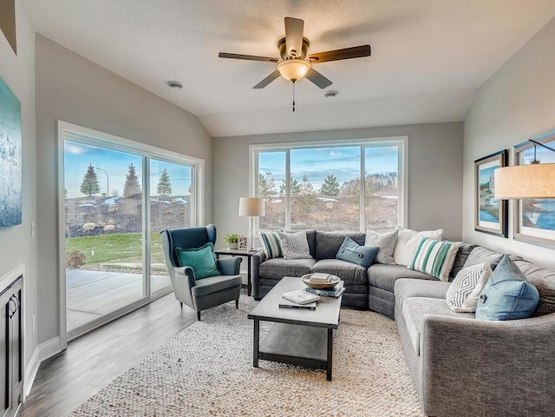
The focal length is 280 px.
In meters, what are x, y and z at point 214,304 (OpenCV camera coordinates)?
(-0.73, 1.12, 3.30)

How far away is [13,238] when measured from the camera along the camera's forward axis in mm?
1888

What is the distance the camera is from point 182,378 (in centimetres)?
217

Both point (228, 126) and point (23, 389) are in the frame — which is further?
point (228, 126)

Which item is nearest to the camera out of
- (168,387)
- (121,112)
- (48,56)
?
(168,387)

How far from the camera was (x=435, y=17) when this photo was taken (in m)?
2.19

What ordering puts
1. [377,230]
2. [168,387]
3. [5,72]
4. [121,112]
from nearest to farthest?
[5,72], [168,387], [121,112], [377,230]

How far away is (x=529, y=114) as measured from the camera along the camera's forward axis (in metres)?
2.54

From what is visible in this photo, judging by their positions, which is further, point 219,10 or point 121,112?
point 121,112

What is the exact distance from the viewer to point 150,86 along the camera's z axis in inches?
141

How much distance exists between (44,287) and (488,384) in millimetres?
3448

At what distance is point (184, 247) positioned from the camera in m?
3.67

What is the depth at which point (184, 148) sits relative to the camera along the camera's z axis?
4527mm

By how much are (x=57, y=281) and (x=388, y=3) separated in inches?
141

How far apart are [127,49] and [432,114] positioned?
403 centimetres

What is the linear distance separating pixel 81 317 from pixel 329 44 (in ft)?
12.0

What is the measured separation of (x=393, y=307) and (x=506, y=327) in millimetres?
1613

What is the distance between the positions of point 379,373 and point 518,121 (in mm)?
2670

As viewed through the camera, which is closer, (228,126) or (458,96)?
(458,96)

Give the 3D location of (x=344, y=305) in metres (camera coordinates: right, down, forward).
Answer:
(0.87, 1.26, 3.67)

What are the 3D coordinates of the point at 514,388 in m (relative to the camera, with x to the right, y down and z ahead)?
(1.39, 1.06, 1.66)

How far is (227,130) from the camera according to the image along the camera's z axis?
513 centimetres

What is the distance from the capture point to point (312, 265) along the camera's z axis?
3.90 m
